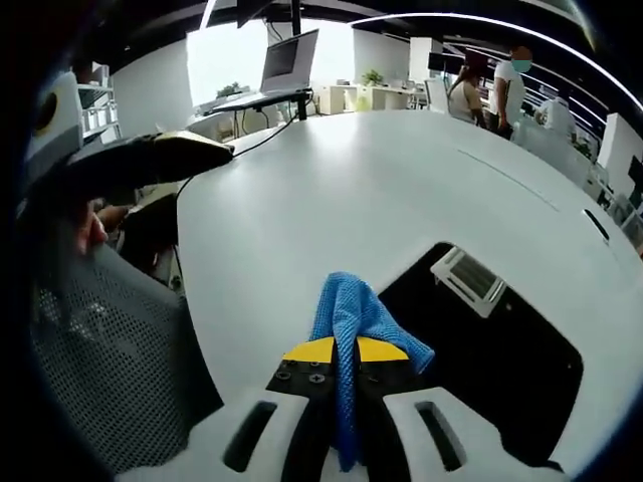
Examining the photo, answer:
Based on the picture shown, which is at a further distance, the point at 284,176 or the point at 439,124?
the point at 439,124

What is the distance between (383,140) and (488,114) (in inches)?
73.04

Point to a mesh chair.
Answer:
[90,351]

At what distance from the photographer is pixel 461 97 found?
4.423 ft

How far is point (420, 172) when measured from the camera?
1.005ft

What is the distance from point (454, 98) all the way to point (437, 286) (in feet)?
7.156

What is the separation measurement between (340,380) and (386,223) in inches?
6.59

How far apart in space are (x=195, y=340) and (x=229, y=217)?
15.5 centimetres

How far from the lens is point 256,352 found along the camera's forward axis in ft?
0.410

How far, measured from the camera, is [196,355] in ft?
0.395

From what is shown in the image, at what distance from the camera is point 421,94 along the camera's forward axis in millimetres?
2880

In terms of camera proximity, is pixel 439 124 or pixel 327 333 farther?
pixel 439 124

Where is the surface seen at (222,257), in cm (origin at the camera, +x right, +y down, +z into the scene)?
(-11.0, 1.6, 19.1)

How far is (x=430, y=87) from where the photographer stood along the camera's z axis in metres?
1.550

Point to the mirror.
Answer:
(492,351)

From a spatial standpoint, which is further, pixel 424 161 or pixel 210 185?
pixel 424 161

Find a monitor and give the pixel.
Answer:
[291,60]

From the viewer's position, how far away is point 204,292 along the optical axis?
6.33 inches

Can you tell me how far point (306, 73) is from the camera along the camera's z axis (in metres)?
0.556

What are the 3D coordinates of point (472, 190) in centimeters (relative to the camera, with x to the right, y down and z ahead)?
(22.0, -8.1, 26.9)

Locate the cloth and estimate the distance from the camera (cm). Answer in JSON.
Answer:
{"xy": [352, 306], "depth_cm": 11.8}
